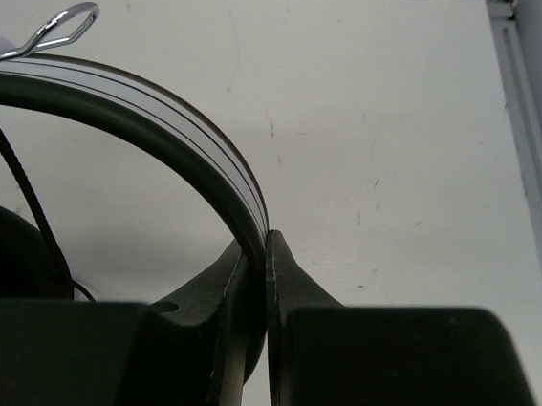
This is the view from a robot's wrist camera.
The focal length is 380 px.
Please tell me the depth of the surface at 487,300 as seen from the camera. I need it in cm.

37.3 cm, roughly.

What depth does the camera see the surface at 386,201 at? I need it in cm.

Looks like 39.7 cm.

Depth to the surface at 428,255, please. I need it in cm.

Approximately 38.4 cm.

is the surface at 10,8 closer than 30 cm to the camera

No

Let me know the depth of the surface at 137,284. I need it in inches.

I'd say 14.4 in.

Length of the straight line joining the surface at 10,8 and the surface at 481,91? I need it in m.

It's about 0.567 m.

